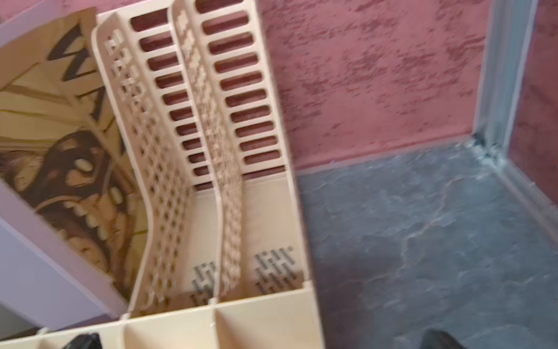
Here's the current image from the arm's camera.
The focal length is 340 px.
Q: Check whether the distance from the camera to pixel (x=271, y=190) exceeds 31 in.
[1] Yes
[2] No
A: [2]
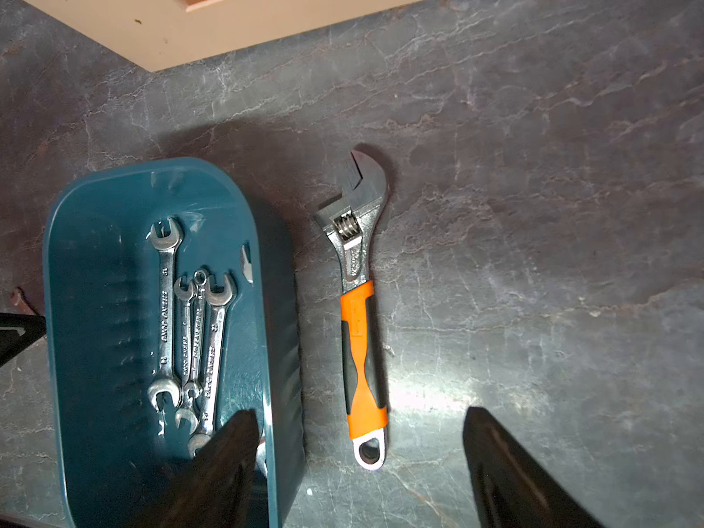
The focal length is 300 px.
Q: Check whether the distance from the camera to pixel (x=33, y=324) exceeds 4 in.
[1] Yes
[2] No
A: [1]
